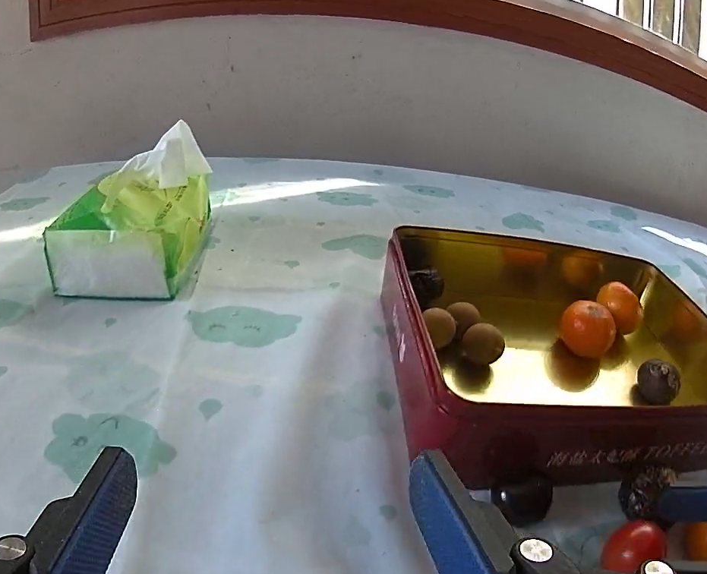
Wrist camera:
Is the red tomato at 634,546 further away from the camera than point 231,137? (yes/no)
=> No.
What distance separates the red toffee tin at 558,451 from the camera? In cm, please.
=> About 18.4cm.
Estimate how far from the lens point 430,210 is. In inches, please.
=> About 20.2in.
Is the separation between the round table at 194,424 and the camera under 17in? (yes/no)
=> Yes.
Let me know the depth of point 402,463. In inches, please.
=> About 8.0in.
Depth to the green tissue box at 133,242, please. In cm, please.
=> About 27.7cm.
